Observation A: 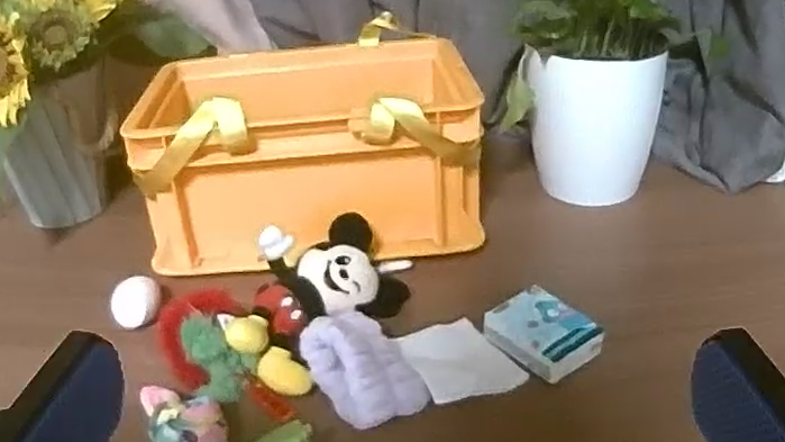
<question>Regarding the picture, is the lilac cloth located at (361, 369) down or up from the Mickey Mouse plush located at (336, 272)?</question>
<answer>Down.</answer>
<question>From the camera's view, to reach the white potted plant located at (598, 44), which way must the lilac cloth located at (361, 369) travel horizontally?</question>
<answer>Right.</answer>
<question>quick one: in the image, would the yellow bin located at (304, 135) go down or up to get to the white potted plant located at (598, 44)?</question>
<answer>Up.</answer>
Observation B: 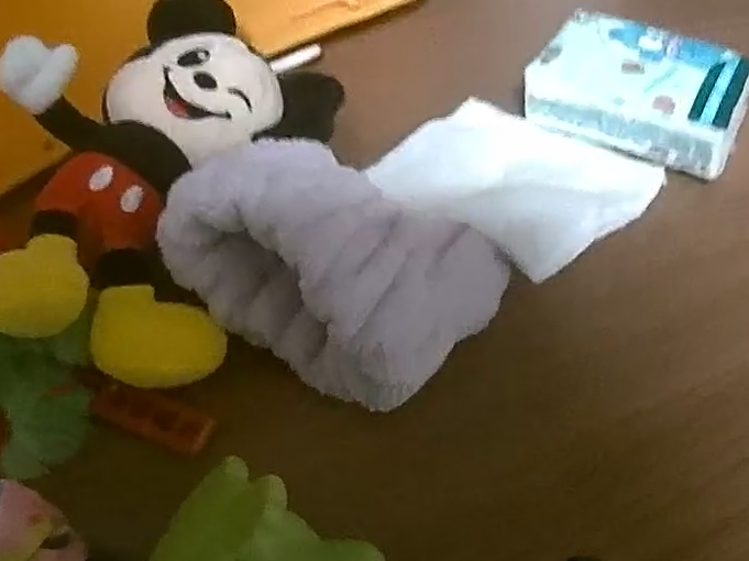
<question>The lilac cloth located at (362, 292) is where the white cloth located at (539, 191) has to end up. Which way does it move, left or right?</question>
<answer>Left.</answer>
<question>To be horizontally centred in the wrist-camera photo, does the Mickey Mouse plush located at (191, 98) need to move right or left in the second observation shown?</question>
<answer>Right.</answer>
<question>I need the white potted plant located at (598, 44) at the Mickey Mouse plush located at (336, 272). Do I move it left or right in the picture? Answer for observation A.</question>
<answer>Left.</answer>
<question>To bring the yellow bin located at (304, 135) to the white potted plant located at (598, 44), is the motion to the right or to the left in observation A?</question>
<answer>Right.</answer>
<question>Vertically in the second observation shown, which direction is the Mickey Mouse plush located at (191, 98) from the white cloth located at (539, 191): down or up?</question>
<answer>Up.</answer>
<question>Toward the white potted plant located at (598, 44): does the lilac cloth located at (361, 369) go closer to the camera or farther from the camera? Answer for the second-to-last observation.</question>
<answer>Farther.</answer>
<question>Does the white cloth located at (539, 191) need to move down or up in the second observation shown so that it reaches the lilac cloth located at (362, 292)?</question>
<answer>Down.</answer>
